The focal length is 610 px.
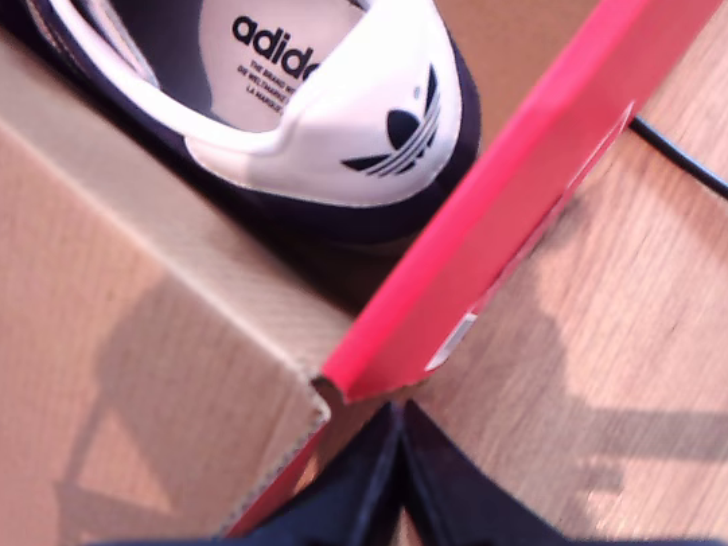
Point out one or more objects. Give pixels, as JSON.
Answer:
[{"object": "red shoebox", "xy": [532, 214]}]

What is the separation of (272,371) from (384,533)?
0.033m

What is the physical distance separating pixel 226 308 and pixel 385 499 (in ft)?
0.140

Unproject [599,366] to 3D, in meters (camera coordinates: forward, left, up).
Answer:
(0.190, -0.075, -0.030)

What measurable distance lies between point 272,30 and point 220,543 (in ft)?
0.553

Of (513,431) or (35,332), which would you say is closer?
(35,332)

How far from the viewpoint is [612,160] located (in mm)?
198

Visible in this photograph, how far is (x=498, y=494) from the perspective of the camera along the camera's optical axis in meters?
0.089

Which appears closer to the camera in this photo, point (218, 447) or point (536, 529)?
point (536, 529)

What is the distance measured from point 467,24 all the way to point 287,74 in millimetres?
69

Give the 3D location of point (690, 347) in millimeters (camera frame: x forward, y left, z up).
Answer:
(184, -100, -23)

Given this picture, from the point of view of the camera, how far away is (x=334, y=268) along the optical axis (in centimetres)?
20.7

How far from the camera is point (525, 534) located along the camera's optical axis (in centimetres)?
7.7

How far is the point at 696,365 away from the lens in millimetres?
182

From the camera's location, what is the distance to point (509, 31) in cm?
21.1

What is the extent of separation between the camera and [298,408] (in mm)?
102

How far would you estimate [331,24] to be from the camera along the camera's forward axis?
0.620 ft

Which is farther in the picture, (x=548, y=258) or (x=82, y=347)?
(x=548, y=258)
